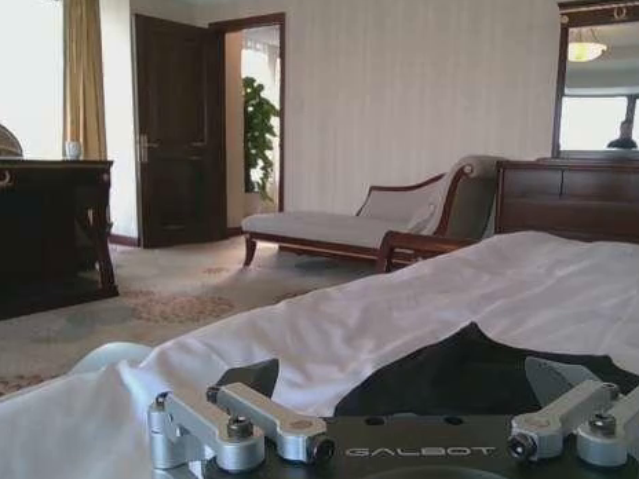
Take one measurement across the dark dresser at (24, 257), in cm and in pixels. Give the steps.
Real size ≈ 75.6 cm
Endpoints: (24, 160), (24, 313)
Size in pixels = 313 - 160 = 153 px
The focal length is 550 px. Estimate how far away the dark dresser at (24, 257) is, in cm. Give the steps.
Distance from the camera = focal length · real size / size in pixels = 550 · 75.6 / 153 = 271.8 cm
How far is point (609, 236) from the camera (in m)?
2.946
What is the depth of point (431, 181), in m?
3.900
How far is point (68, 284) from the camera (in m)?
3.062
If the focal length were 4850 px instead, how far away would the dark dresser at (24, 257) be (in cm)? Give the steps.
Distance from the camera = focal length · real size / size in pixels = 4850 · 75.6 / 153 = 2396.5 cm
